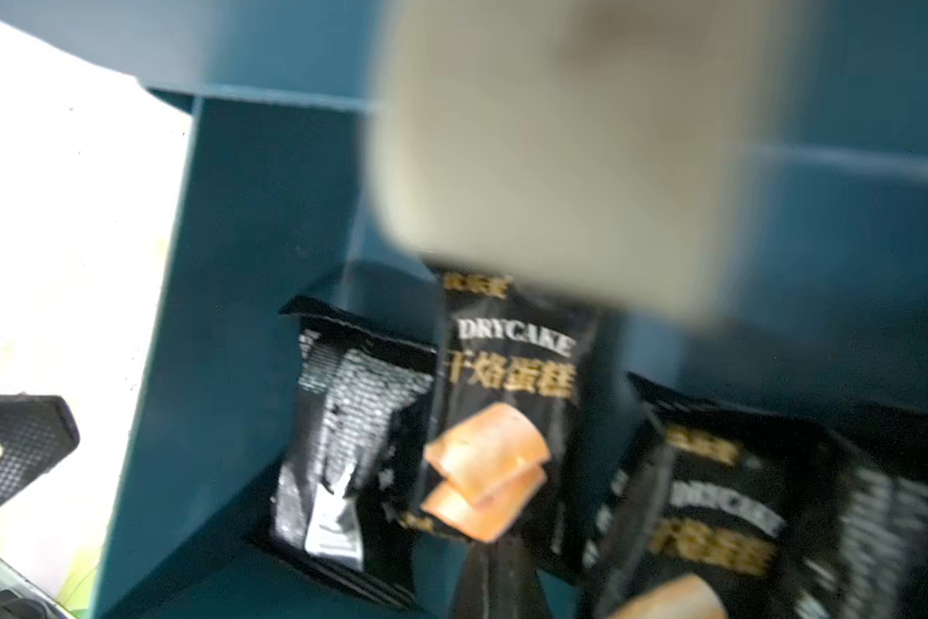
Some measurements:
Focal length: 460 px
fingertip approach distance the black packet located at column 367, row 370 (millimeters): 48
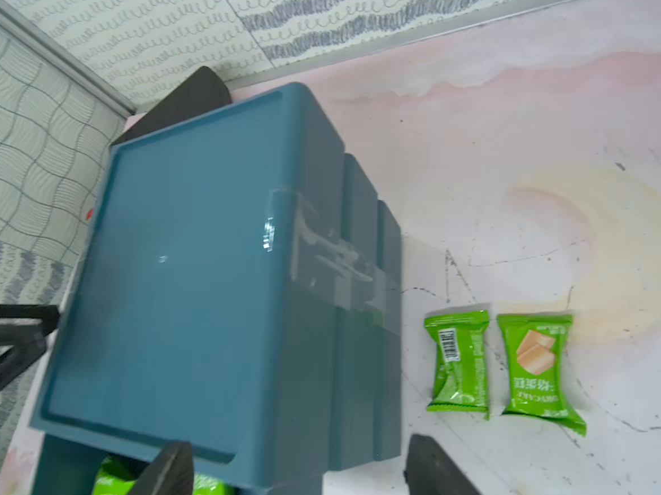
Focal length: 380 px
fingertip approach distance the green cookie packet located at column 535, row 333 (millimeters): 181
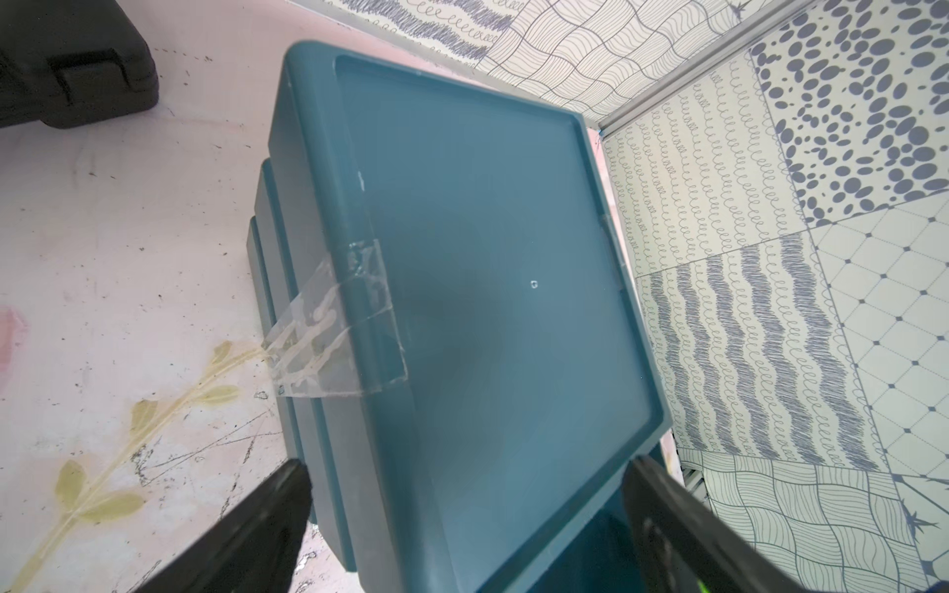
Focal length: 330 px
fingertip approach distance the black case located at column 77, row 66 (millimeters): 183
